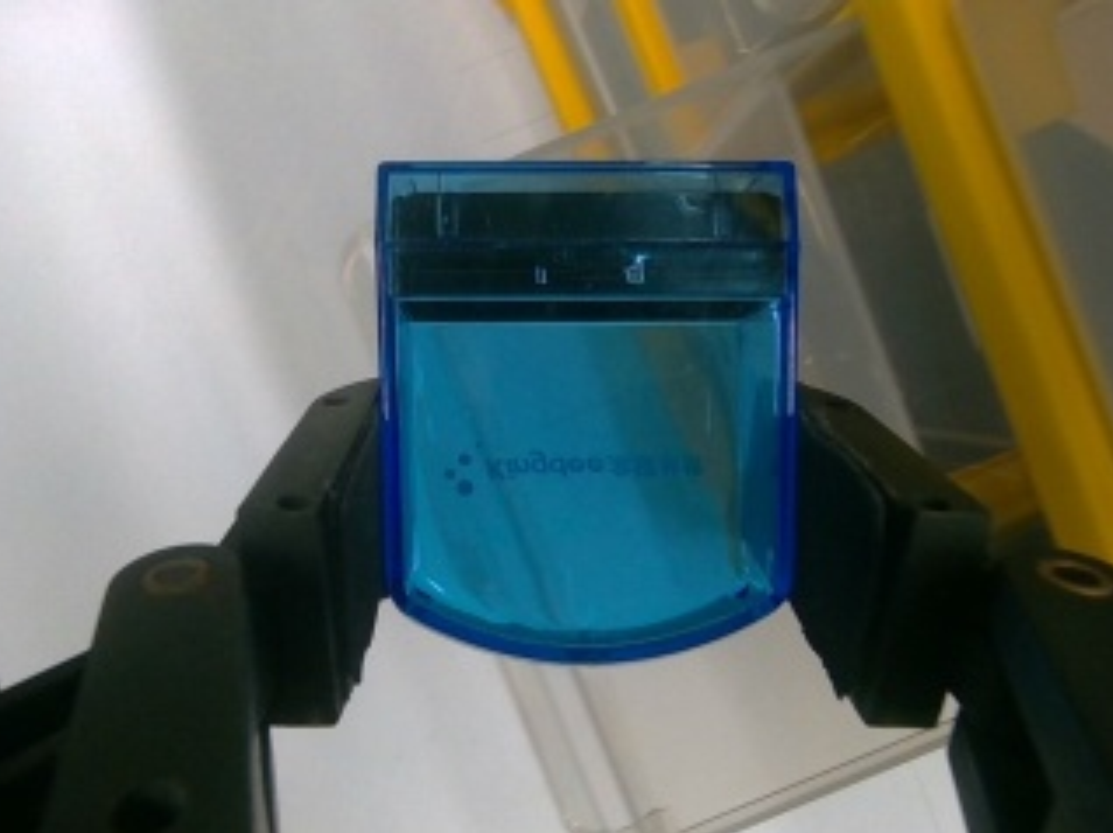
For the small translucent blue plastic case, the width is 0.048m.
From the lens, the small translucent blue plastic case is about 0.087m away.
